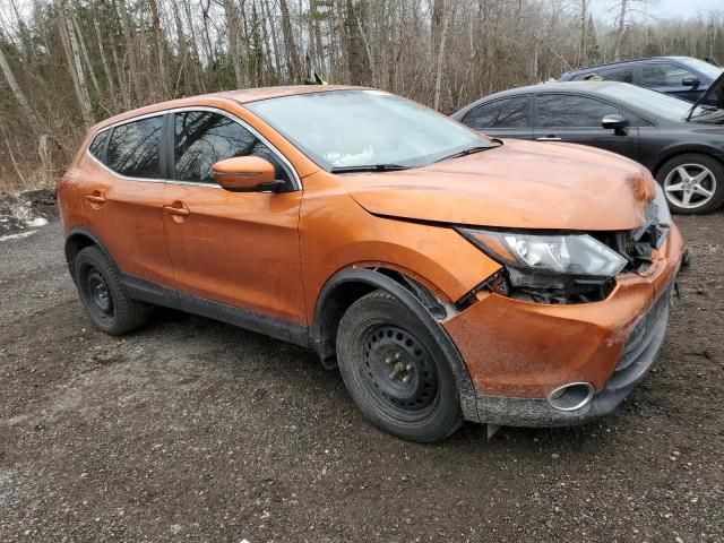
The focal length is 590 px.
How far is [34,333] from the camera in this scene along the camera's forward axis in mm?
4914

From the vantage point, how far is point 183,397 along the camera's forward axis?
140 inches

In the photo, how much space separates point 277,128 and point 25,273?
513 centimetres

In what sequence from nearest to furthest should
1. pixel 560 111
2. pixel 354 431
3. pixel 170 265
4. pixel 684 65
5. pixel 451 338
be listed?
pixel 451 338 < pixel 354 431 < pixel 170 265 < pixel 560 111 < pixel 684 65

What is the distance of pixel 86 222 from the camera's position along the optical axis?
4.39m

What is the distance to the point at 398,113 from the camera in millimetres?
3723

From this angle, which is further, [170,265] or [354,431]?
[170,265]

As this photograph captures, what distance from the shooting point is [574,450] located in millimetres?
2639

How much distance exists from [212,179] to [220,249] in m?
0.42

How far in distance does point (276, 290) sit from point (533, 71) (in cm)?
2626

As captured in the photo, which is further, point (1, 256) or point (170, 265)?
point (1, 256)

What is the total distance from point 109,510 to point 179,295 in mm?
1509

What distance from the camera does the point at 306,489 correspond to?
262cm

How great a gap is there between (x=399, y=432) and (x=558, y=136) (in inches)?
195

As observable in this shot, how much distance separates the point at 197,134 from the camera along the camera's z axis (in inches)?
142

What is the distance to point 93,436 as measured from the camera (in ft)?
10.7

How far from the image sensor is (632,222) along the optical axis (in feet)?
8.21

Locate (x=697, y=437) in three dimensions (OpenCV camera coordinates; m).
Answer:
(1.50, 0.74, 2.62)

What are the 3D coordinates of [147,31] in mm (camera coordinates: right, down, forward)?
(-5325, -5971, 14539)

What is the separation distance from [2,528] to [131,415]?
0.91 m

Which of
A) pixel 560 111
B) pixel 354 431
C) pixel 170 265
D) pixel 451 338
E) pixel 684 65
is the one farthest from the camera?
pixel 684 65

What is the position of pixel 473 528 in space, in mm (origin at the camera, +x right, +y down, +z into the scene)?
(434, 1002, 2279)
